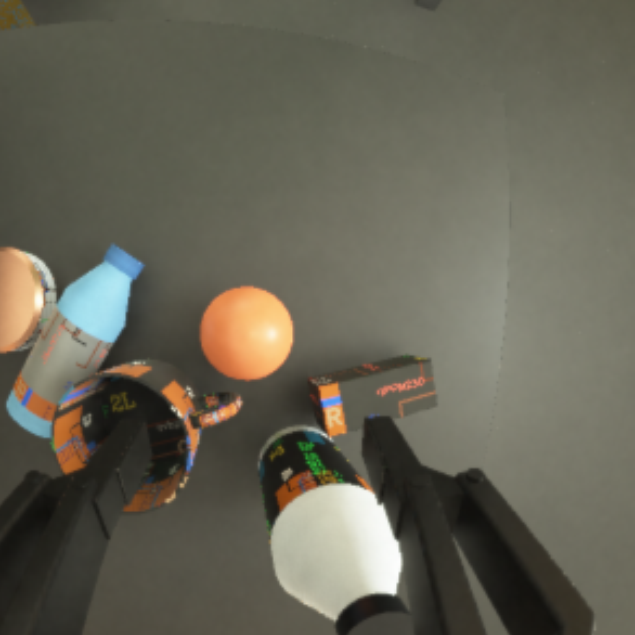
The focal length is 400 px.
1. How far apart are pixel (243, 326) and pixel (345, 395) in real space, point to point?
Approx. 0.09 metres
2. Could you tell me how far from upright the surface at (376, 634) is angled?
Approx. 90 deg
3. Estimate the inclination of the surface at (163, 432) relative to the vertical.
Approx. 90 deg
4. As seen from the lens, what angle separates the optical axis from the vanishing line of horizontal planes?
Approx. 79 deg
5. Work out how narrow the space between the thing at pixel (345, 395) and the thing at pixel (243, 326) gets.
Approx. 0.03 metres
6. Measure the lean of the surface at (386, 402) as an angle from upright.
Approx. 90 deg
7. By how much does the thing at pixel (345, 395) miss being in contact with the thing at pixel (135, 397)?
Approx. 0.05 metres
